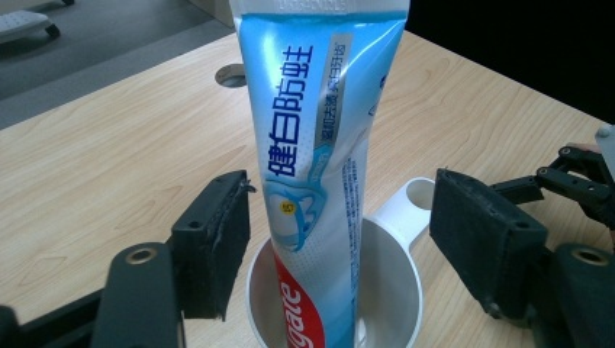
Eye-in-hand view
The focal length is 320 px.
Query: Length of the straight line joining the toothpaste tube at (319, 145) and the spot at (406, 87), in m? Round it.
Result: Looks like 0.31 m.
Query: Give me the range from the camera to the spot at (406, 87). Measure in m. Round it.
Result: Maybe 0.38 m.
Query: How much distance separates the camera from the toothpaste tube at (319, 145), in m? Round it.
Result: It's 0.10 m away.
